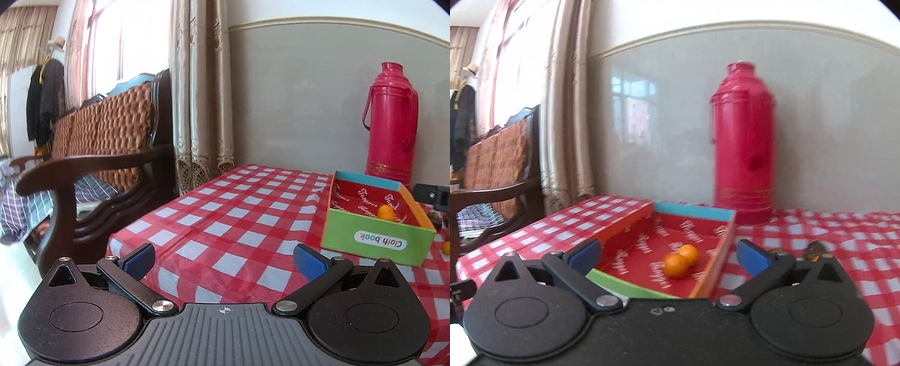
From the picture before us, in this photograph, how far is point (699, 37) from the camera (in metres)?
0.50

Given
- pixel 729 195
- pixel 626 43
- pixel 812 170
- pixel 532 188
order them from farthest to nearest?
pixel 532 188 → pixel 626 43 → pixel 812 170 → pixel 729 195

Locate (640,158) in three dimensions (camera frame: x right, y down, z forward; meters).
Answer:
(-0.091, -0.106, 0.670)

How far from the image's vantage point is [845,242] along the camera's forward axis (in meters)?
0.29

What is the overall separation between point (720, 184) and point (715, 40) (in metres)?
0.43

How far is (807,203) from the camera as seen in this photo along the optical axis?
0.48 m

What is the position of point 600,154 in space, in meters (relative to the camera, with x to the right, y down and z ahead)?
(-0.252, -0.134, 0.737)

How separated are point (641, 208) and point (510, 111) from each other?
59.25 inches

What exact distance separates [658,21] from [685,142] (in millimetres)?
448

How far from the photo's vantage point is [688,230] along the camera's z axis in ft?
1.30

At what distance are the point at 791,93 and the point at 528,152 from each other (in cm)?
95.1

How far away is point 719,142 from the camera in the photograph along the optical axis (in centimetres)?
43.2

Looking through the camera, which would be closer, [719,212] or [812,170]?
[719,212]

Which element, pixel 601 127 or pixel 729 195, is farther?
pixel 601 127

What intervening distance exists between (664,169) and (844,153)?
0.54 m

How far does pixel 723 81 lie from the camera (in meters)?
0.40

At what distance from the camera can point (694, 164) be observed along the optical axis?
0.60 metres

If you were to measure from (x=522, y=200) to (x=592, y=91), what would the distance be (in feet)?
1.70

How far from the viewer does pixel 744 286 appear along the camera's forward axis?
64 millimetres

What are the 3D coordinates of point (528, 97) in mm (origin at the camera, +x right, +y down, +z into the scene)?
(-901, -599, 1021)

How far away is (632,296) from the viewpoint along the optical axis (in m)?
0.18

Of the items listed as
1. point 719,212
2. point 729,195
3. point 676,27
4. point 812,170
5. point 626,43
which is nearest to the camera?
point 719,212

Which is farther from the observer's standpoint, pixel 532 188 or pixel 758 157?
pixel 532 188
